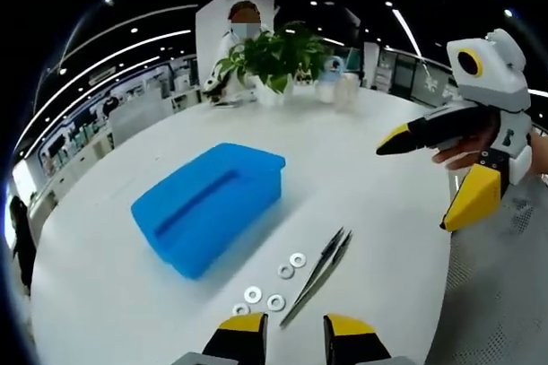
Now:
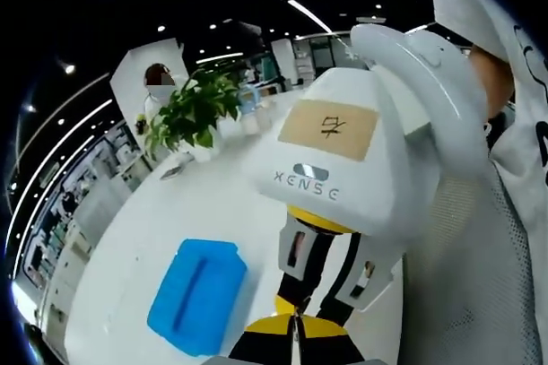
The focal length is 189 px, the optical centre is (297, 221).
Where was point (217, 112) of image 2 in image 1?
[299, 66]
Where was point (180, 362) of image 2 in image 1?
[143, 273]
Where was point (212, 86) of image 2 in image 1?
[304, 41]
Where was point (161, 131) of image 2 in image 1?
[239, 58]
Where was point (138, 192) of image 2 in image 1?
[184, 112]
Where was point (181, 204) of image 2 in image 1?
[228, 127]
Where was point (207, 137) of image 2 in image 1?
[282, 81]
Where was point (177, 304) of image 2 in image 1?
[177, 205]
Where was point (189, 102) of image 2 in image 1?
[279, 43]
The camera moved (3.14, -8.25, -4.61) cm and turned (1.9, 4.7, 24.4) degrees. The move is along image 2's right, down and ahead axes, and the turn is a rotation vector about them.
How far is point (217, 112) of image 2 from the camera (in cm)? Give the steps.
Match in image 1: (299, 66)
Lens distortion: too large to triangulate
Estimated depth: about 50.7 cm
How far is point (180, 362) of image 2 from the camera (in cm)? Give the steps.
Match in image 1: (143, 273)
Lens distortion: too large to triangulate
Estimated depth: about 19.1 cm
